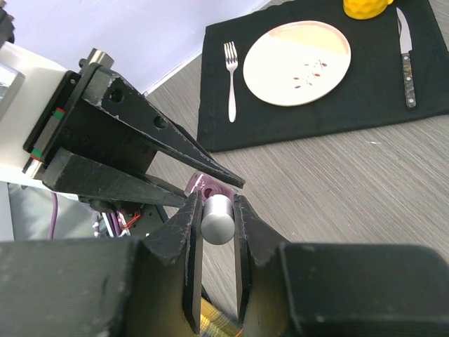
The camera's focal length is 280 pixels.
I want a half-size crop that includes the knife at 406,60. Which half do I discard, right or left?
Left
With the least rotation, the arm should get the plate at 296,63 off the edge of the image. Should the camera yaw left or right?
Left
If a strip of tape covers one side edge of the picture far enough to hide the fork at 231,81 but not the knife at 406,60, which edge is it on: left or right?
Left
